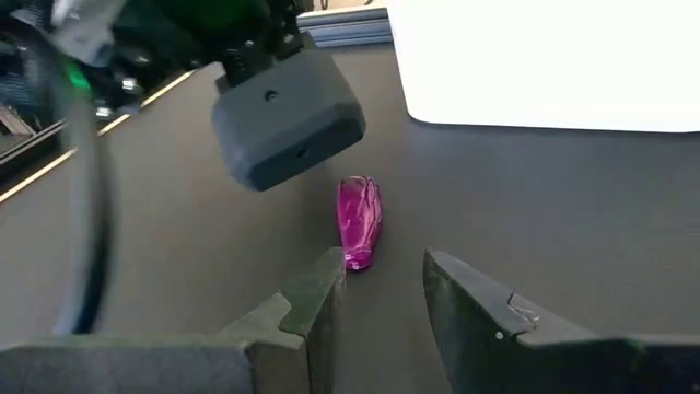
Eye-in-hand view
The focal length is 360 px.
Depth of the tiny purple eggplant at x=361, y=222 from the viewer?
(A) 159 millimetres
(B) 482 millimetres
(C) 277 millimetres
A
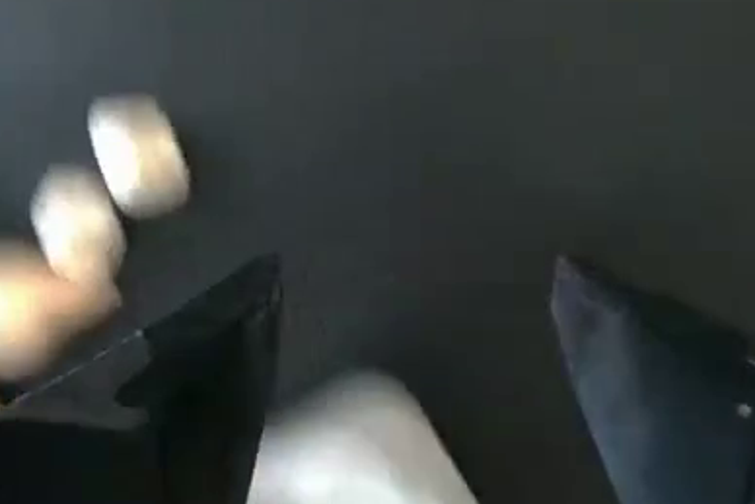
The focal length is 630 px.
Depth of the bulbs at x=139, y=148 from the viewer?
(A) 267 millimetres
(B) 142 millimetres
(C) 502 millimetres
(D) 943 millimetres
A
